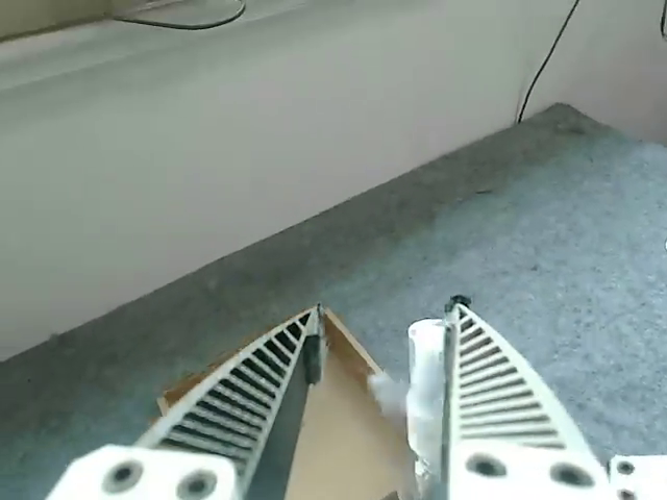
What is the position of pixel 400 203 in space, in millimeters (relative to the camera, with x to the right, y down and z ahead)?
(82, -56, 571)

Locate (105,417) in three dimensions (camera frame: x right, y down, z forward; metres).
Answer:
(-0.191, 0.141, 0.396)

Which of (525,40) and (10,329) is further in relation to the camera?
(525,40)

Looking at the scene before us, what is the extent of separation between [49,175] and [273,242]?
23.1cm

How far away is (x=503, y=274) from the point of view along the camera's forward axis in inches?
18.42

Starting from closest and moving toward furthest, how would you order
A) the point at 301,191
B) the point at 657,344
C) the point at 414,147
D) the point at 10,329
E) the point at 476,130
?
the point at 657,344, the point at 10,329, the point at 301,191, the point at 414,147, the point at 476,130

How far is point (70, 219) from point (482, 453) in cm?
43.2

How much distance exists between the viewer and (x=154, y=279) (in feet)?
1.636

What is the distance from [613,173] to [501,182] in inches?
5.18

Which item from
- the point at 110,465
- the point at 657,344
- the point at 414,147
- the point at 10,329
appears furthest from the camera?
the point at 414,147

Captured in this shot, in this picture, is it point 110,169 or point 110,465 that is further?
point 110,169

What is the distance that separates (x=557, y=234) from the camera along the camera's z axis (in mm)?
503

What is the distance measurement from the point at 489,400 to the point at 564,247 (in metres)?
0.450

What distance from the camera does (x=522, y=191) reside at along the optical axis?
22.23 inches

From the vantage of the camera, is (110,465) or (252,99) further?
(252,99)

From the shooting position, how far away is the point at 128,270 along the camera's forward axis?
47.6 centimetres

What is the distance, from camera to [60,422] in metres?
0.396

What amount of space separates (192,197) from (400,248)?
224 mm

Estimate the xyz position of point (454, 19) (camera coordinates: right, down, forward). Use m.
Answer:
(0.135, -0.255, 0.524)

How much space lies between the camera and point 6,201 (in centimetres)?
38.4

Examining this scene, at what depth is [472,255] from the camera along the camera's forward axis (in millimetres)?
492

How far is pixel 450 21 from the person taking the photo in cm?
52.4

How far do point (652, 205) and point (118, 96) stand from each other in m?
0.551
